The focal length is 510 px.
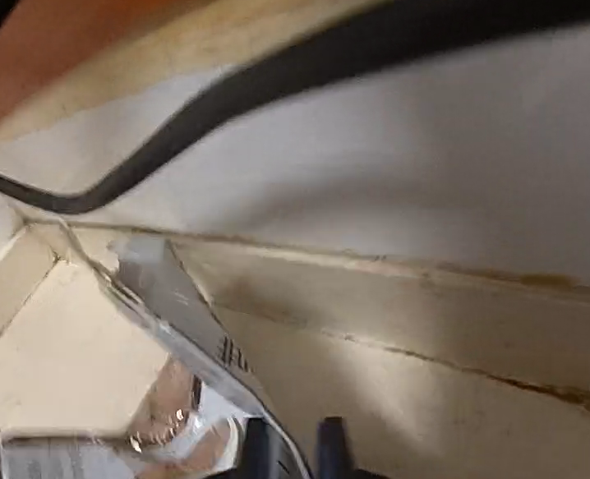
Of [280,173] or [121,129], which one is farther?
[121,129]

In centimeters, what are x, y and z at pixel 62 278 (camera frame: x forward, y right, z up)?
(34.1, -17.0, -2.6)

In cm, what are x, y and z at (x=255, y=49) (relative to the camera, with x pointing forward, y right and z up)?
(9.2, -0.7, 3.7)

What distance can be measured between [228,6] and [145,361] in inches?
6.79

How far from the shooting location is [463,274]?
114 mm

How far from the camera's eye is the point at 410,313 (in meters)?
0.138

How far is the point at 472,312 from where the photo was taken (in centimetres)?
12.0

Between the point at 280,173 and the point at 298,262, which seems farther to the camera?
the point at 298,262

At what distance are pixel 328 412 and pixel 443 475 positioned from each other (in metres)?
0.044

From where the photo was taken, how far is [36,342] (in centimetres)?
29.5

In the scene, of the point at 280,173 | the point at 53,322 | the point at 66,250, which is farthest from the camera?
the point at 66,250

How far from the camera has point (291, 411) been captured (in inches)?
6.15

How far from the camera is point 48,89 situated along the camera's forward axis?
0.154 meters

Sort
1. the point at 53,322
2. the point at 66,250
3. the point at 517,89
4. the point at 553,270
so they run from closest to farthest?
the point at 517,89 → the point at 553,270 → the point at 53,322 → the point at 66,250

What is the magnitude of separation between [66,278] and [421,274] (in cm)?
29.5

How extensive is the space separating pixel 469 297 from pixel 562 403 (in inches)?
1.56

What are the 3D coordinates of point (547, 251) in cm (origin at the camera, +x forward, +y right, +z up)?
(9.2, 5.1, -0.1)

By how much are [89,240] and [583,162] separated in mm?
272

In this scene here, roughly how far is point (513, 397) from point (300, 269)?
74mm

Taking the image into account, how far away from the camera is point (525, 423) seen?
0.377 ft

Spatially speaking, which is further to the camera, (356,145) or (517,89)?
(356,145)

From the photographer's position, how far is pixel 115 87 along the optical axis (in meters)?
0.130

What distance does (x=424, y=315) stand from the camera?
0.134 metres
